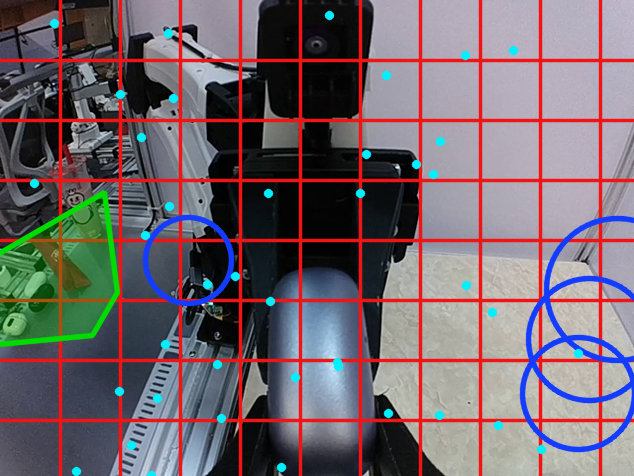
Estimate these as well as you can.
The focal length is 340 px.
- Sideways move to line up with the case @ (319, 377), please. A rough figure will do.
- 1 mm to the left
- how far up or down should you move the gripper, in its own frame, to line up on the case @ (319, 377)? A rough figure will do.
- 28 mm up
